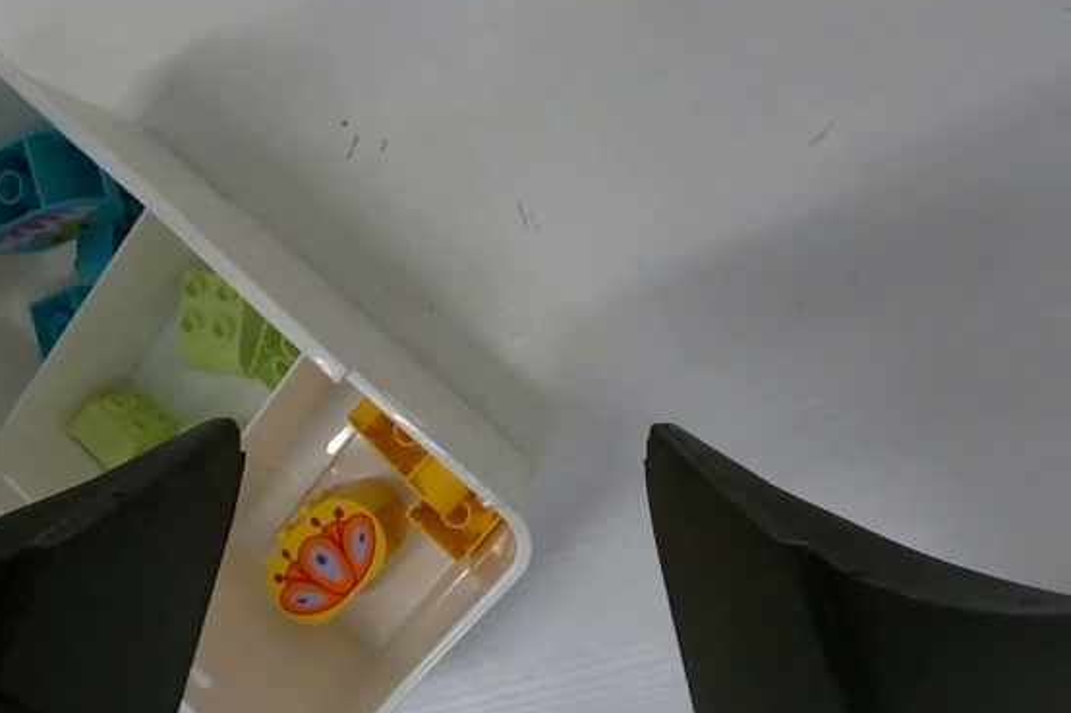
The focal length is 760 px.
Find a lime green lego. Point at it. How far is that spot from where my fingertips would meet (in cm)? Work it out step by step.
Where the fingertips would meet: pixel (439, 439), depth ~ 14.9 cm
Lime green lego: pixel (118, 426), depth ~ 34.3 cm
Ahead = object depth - fingertip depth = 34.3 - 14.9 = 19.4 cm
Right of the fingertips ~ -15.4 cm
Down from the fingertips ~ 1.9 cm
Distance = sqrt(ahead**2 + right**2 + down**2) = sqrt(19.4**2 + (-15.4)**2 + 1.9**2) = 24.8 cm
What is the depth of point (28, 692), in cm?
8.1
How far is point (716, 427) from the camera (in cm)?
31.4
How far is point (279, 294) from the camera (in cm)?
27.5
